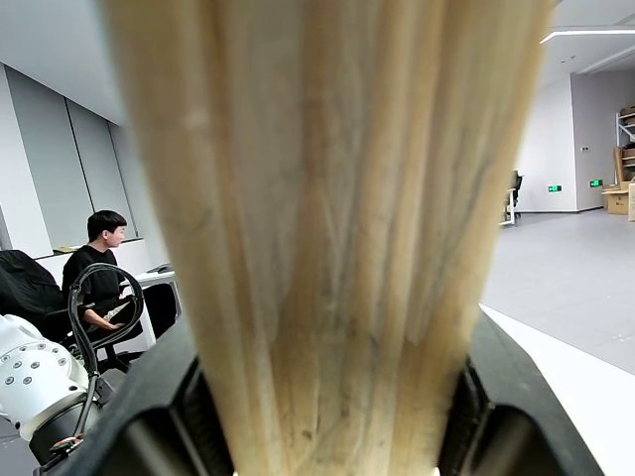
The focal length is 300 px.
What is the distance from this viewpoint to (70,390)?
232 mm

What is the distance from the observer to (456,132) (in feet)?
0.144

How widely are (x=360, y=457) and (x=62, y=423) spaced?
0.878ft

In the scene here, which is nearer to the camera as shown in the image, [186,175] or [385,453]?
[186,175]

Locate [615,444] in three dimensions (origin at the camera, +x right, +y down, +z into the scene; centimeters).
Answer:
(27.2, 18.1, 27.5)

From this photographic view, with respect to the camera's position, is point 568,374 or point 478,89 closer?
point 478,89

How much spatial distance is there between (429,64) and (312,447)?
0.246ft

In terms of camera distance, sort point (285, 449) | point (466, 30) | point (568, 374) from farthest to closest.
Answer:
point (568, 374) → point (285, 449) → point (466, 30)

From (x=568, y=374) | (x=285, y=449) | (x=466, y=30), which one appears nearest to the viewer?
(x=466, y=30)

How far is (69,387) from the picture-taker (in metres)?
0.231

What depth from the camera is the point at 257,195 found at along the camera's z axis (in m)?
0.045

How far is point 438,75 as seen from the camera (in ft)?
0.134

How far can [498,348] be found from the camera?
2.48 inches

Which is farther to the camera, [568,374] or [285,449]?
[568,374]

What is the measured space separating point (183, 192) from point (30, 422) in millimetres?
287

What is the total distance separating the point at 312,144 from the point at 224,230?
0.73 inches

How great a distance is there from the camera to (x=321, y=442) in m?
0.066

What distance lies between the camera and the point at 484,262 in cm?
5.2

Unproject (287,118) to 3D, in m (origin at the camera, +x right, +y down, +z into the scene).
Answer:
(-0.005, -0.018, 0.041)

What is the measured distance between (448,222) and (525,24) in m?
0.027

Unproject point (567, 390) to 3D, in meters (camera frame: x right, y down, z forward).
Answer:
(0.288, 0.165, 0.360)

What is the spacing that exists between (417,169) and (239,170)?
1.02 inches

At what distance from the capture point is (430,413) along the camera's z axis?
0.204 feet
